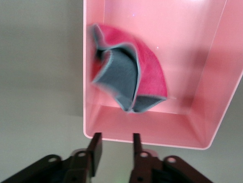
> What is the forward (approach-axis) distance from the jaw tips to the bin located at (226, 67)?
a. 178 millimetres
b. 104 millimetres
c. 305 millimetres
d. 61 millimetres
b
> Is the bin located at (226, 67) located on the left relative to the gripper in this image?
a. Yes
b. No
b
